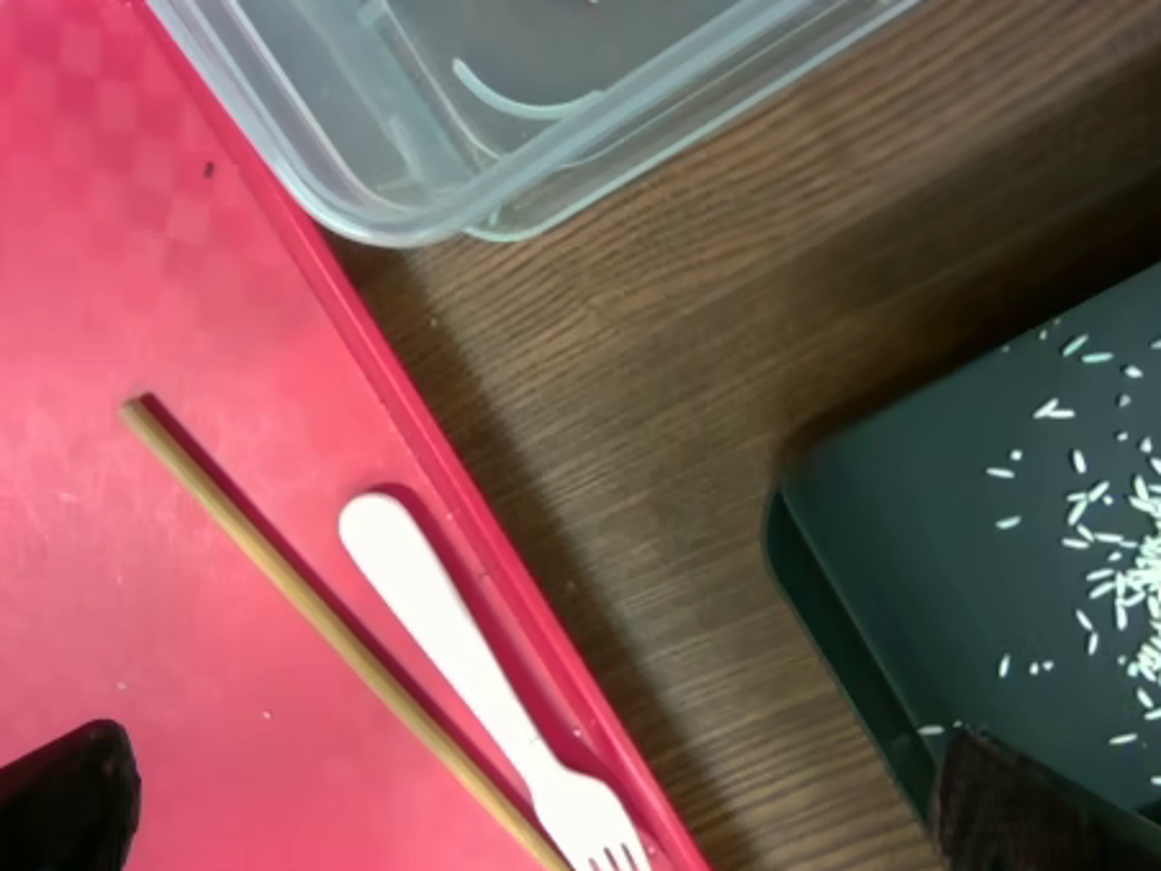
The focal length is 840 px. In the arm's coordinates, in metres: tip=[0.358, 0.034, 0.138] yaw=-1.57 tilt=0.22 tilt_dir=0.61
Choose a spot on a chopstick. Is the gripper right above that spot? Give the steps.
Chopstick: at (139, 412)
Where the gripper would land: (603, 457)
Offset right in the picture: about -0.139 m
Offset up in the picture: about 0.008 m
Picture right, in the arm's axes = (cos(yaw), sin(yaw)) = (cos(-1.57), sin(-1.57)) = (0.001, -1.000)
Picture up, in the arm's axes = (-sin(yaw), cos(yaw)) = (1.000, 0.001)
Move = offset right * picture right + offset up * picture up = -0.139 * (0.001, -1.000) + 0.008 * (1.000, 0.001) = (0.008, 0.139) m
Target = tip + move = (0.358, 0.034) + (0.008, 0.139) = (0.366, 0.173) m
Distance to move = sqrt(0.008^2 + 0.139^2) = 0.139 m
Lined up (within 0.02 m)? 0.139 >= 0.02, so no
